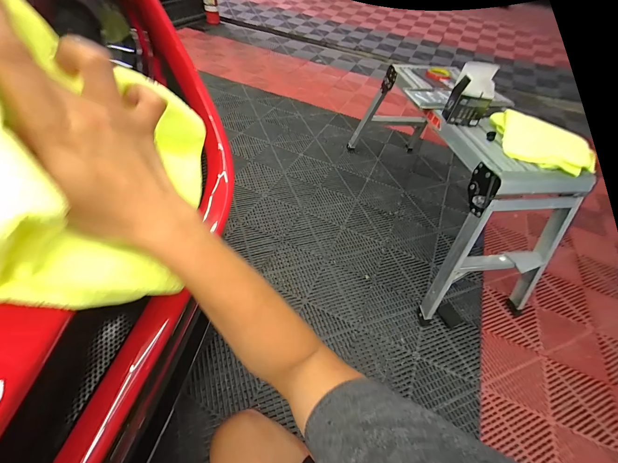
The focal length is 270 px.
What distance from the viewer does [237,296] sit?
0.818 feet

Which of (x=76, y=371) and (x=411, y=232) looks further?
(x=411, y=232)

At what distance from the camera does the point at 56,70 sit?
0.184 m

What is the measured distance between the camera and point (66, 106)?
0.540 ft

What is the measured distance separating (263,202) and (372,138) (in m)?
0.806

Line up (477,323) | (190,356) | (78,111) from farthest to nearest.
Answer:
(477,323), (190,356), (78,111)

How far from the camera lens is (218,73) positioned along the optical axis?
214.5cm

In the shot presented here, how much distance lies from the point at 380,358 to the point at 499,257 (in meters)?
0.493

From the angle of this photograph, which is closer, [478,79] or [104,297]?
[104,297]

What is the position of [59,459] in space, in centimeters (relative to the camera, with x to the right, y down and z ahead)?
(-22.8, 20.9, 24.8)

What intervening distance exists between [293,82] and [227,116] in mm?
752

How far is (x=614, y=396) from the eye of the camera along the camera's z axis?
37.87 inches

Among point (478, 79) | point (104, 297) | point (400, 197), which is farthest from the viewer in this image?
point (400, 197)

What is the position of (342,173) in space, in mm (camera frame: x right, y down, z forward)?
(178, -307, 1446)

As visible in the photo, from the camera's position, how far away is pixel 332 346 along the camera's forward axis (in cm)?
84.6

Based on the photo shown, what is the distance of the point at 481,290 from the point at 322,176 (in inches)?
34.37

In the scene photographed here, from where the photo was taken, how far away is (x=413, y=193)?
1382mm

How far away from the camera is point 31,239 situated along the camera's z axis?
0.527 feet

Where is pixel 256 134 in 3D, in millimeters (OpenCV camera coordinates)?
(-317, -582, 1623)

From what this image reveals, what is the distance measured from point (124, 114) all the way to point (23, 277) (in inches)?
4.77

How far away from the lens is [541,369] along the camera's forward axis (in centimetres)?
90.7

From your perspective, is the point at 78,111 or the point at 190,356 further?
the point at 190,356

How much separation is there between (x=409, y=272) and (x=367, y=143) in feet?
2.858
